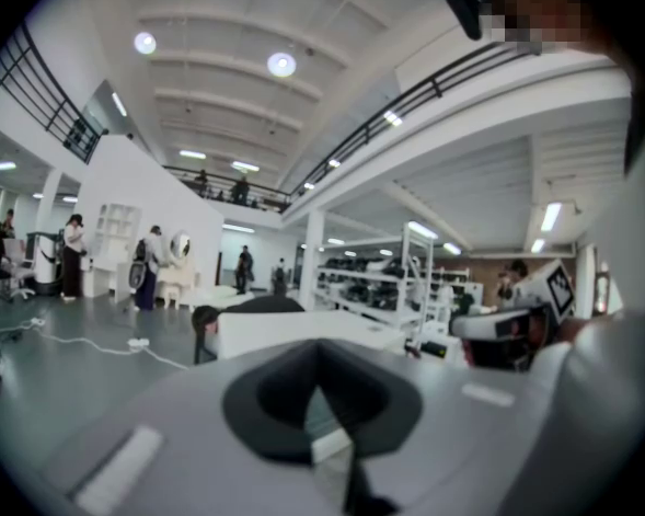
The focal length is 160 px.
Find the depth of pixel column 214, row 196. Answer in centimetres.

408.4 centimetres

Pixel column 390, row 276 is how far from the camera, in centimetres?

164.0 centimetres

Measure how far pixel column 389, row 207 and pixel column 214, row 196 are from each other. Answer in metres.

4.693 metres

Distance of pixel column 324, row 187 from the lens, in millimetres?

2849 millimetres

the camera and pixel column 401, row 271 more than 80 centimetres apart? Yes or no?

yes

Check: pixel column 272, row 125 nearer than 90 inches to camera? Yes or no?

no

